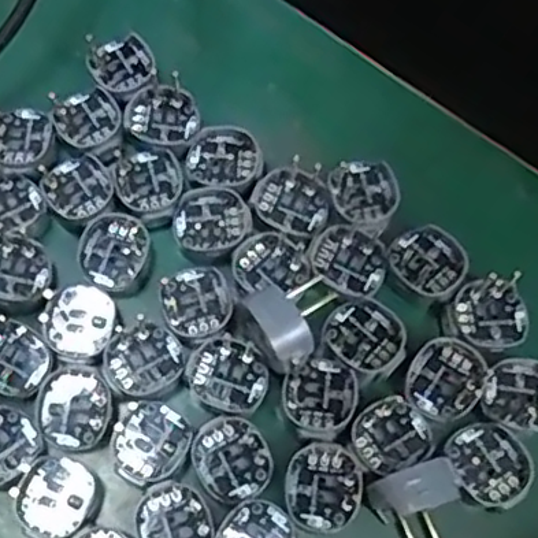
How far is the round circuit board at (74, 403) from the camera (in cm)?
26.8
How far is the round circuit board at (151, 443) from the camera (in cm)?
26.5
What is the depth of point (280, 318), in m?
0.255
